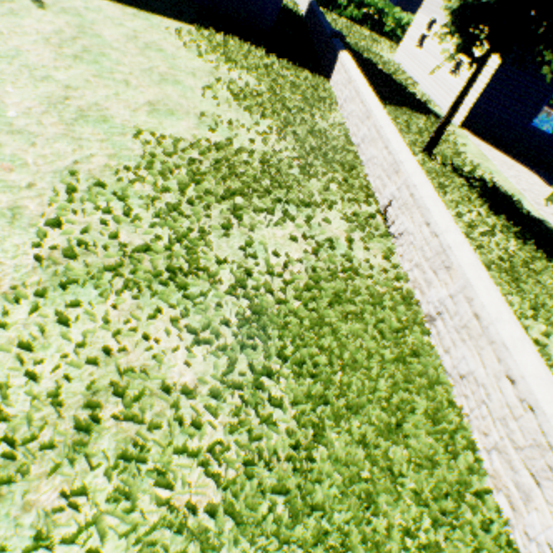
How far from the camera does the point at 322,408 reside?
401 centimetres

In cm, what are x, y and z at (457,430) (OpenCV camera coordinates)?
(149, 124, 453)

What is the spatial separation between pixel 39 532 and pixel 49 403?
29.6 inches

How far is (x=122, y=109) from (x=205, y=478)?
16.8 ft

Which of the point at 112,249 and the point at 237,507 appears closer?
the point at 237,507

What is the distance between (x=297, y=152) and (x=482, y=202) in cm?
440

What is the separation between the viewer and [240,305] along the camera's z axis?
14.8ft

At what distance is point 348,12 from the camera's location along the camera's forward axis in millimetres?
32575

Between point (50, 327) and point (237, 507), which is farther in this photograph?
point (50, 327)

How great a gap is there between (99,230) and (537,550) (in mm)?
3975

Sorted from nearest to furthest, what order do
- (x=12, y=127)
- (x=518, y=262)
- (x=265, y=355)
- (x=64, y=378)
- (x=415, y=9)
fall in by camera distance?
(x=64, y=378) → (x=265, y=355) → (x=12, y=127) → (x=518, y=262) → (x=415, y=9)

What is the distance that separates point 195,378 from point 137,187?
2.45m

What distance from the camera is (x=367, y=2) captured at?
31353mm

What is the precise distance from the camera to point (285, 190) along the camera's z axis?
266 inches

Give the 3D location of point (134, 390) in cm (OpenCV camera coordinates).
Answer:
(-90, 70, 345)

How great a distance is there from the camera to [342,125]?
10725 millimetres

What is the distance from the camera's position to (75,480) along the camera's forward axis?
9.39ft

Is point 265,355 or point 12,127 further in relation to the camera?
point 12,127

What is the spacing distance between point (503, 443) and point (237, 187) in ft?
12.6

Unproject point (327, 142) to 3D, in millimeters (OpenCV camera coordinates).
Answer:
(923, -2461, 9464)

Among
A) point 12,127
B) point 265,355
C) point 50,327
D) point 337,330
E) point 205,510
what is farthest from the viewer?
point 12,127

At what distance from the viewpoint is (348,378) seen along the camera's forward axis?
440 cm

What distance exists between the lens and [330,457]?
3.72 meters
